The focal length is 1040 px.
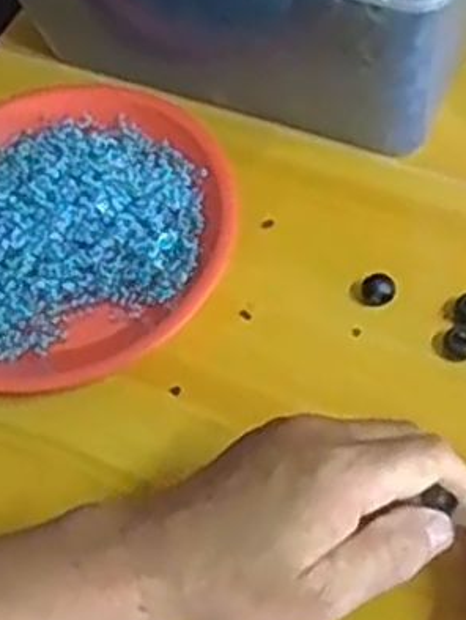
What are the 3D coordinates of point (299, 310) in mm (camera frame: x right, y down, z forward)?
(36, 0, 550)

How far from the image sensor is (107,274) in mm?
563

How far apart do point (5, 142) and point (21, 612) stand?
325 millimetres

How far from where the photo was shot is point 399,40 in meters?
0.500

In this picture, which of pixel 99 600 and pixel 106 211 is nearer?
pixel 99 600

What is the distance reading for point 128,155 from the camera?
58.7cm

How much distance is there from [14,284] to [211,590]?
0.255m

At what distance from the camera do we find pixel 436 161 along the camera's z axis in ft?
1.946

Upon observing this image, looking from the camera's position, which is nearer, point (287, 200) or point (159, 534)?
point (159, 534)

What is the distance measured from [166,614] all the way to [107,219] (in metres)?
0.252

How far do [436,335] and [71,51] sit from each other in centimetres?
33.6

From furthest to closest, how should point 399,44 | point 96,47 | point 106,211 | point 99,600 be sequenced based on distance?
1. point 96,47
2. point 106,211
3. point 399,44
4. point 99,600

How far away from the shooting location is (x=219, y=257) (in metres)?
0.542

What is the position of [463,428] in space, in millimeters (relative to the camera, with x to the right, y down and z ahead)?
(114, 59, 502)

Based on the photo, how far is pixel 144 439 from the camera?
53.7 centimetres

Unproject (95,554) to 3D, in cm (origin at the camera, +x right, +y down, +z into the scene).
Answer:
(-4.9, 8.8, 37.9)

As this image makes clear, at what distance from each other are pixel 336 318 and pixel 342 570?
20.0 cm

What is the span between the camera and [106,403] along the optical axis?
0.540 metres

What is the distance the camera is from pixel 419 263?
55.0cm

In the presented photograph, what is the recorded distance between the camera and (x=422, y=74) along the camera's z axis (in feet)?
1.715

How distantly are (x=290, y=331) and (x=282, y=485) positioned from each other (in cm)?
18.1

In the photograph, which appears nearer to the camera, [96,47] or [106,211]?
[106,211]

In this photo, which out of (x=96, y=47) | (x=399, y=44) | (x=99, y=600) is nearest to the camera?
(x=99, y=600)
